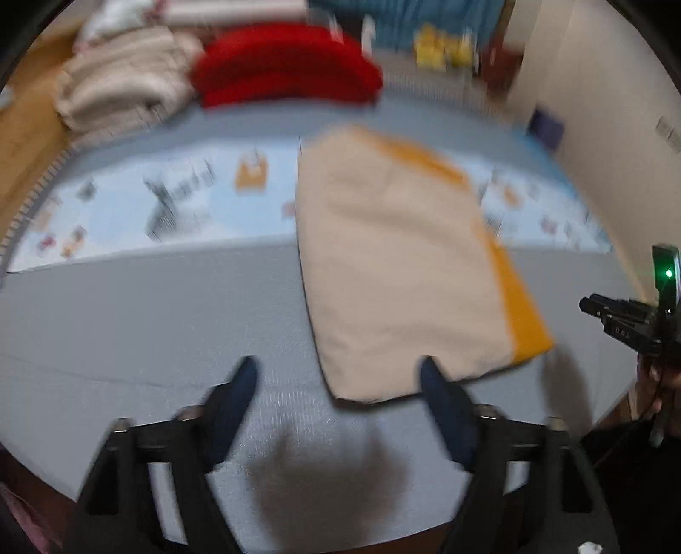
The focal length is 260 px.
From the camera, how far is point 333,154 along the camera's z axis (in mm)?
321

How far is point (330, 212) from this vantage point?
29.8 cm

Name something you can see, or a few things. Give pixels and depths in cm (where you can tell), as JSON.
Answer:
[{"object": "pale blue printed sheet", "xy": [170, 205], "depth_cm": 36.6}, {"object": "folded garment", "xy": [400, 264]}, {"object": "grey mat", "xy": [149, 324], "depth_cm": 25.9}]

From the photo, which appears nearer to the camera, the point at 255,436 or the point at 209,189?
the point at 255,436

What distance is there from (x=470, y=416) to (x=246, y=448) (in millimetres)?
226

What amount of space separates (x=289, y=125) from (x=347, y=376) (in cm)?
59.4

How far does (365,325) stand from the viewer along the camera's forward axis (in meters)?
0.247

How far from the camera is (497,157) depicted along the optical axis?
648 millimetres

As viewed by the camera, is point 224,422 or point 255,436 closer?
point 224,422

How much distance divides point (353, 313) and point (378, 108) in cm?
74.7

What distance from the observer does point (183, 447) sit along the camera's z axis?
5.8 centimetres

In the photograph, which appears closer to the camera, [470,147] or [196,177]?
[196,177]

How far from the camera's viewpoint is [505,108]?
1.000 metres

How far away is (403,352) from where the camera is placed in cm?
23.7

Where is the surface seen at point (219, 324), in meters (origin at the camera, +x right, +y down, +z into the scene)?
(-0.137, 0.043, 0.278)

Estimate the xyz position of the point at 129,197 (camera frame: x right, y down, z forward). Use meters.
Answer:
(-0.411, -0.175, 0.367)

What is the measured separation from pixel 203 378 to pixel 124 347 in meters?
0.121

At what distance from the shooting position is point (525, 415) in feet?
0.845
